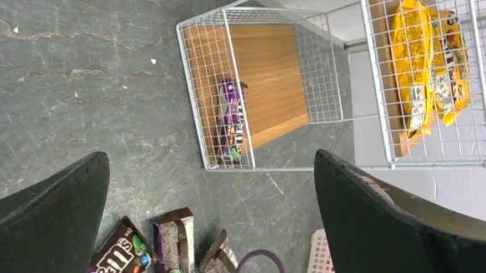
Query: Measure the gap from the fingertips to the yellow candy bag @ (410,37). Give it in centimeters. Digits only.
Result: 26
